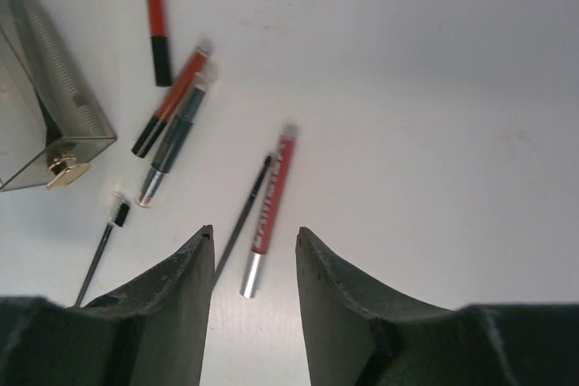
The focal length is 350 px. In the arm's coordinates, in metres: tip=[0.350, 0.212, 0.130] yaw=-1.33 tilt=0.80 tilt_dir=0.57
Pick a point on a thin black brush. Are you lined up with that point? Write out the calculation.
Thin black brush: at (121, 207)
Going straight down, the gripper lands at: (306, 193)
Gap right in the image ≈ -0.169 m
Gap up in the image ≈ -0.020 m
Image right, in the arm's axes = (cos(yaw), sin(yaw)) = (cos(-1.33), sin(-1.33)) = (0.238, -0.971)
Image up, in the arm's axes = (-sin(yaw), cos(yaw)) = (0.971, 0.238)
Move = gap right · image right + gap up · image up = -0.169 · (0.238, -0.971) + (-0.020) · (0.971, 0.238) = (-0.060, 0.159) m
New position = tip + move = (0.350, 0.212) + (-0.060, 0.159) = (0.290, 0.371) m
Length of the move = √((-0.060)² + 0.159²) = 0.170 m
Lined up (within 0.02 m)? 0.170 ≥ 0.02, so no
